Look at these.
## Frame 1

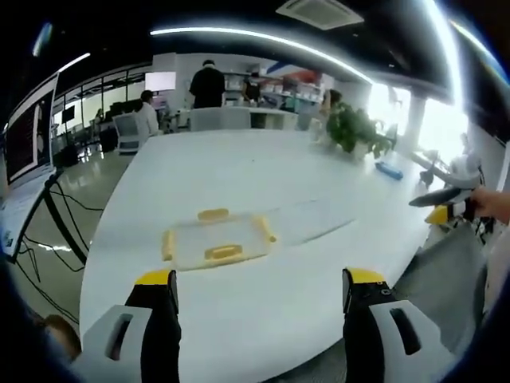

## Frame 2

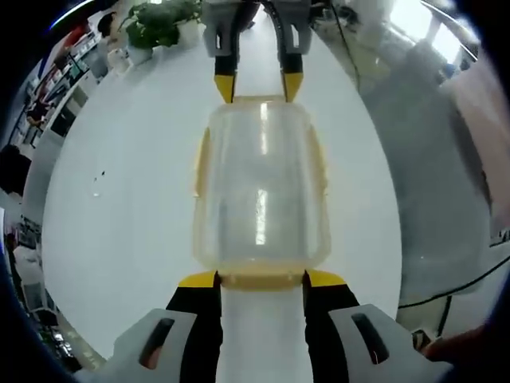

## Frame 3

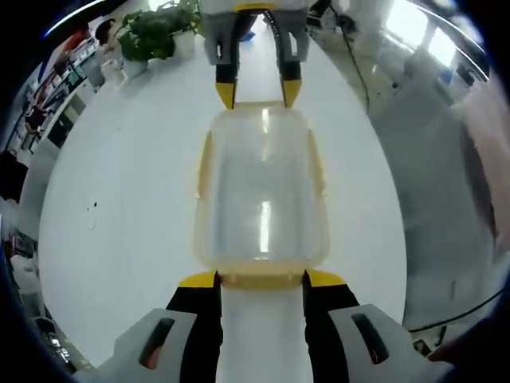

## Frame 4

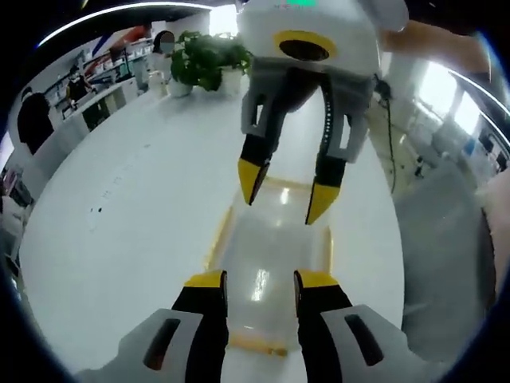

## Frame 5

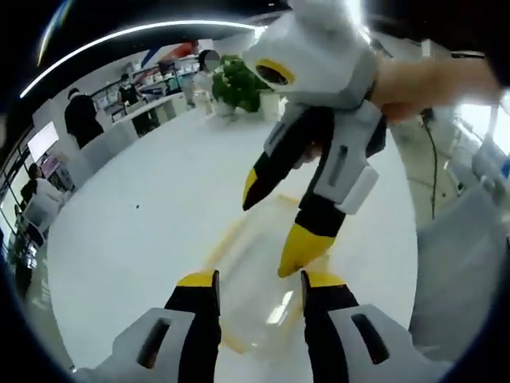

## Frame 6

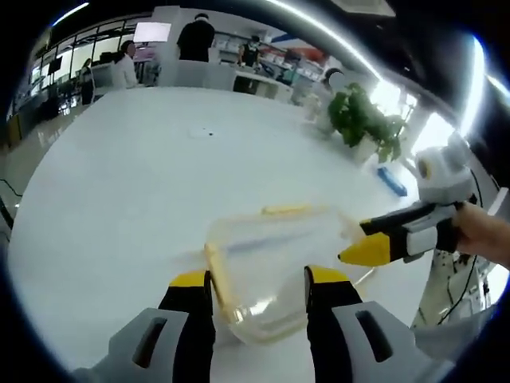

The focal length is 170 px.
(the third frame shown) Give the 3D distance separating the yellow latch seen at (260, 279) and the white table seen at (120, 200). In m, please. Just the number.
0.287
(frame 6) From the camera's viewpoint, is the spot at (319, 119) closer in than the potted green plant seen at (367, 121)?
no
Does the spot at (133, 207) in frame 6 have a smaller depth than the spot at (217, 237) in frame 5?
yes
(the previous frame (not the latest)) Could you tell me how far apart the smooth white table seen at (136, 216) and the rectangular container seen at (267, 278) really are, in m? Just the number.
0.325
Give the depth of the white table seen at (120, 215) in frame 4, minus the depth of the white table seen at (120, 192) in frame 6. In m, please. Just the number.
0.040
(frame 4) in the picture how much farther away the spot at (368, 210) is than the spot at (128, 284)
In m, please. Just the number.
0.107
